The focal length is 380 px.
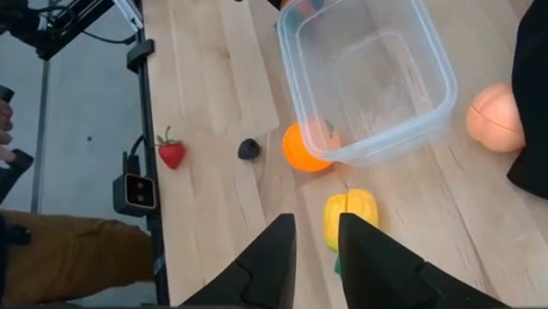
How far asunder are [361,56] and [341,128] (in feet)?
0.280

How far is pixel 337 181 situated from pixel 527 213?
164mm

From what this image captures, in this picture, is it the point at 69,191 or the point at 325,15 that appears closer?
the point at 325,15

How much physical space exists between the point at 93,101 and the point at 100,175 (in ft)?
1.808

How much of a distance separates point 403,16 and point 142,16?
470mm

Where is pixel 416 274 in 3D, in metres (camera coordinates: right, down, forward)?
(0.026, 0.022, 0.067)

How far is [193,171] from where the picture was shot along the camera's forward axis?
1.597 ft

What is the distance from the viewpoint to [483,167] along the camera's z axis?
30.7 centimetres

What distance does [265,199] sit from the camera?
415 mm

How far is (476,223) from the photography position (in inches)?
11.70

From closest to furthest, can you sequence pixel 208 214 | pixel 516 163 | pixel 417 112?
pixel 516 163, pixel 417 112, pixel 208 214

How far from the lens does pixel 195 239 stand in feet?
1.473

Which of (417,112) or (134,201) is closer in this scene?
(417,112)

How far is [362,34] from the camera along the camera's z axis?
16.06 inches

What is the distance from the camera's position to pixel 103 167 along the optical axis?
207.0 cm

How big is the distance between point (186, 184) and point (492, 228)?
348 millimetres

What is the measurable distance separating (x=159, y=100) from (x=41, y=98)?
2635mm

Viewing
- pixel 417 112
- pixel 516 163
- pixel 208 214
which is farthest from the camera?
pixel 208 214

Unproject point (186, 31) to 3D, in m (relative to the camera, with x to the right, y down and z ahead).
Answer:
(-0.134, -0.188, 0.584)

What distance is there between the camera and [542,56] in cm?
24.8

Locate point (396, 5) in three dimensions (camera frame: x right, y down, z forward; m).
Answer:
(0.121, -0.147, 0.367)

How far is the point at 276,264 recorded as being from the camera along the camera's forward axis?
72 mm

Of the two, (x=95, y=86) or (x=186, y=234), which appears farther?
(x=95, y=86)
